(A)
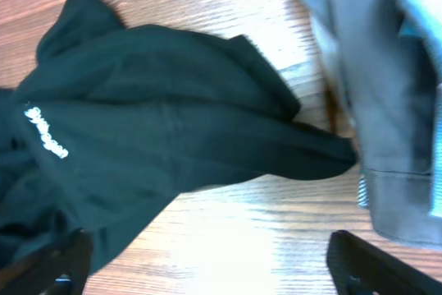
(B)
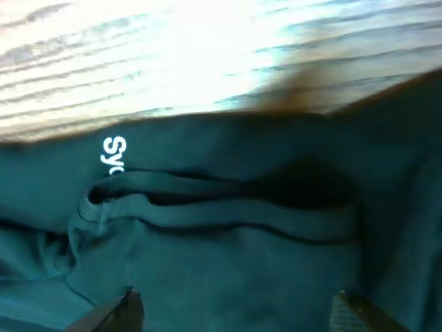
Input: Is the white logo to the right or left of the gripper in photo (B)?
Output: left
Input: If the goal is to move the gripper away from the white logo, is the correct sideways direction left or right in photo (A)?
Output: right
